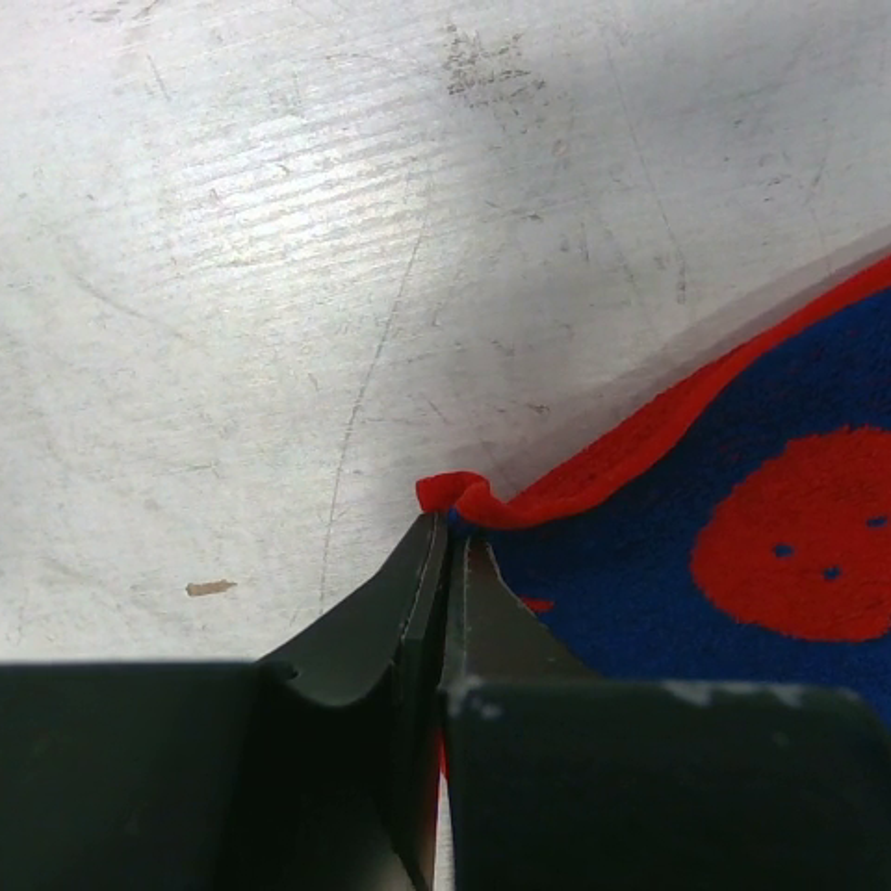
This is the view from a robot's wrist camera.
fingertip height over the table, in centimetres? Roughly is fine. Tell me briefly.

I'd estimate 2 cm.

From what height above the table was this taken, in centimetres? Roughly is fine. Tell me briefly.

It's 15 cm up.

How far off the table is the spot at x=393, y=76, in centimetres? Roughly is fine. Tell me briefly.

It's 0 cm up.

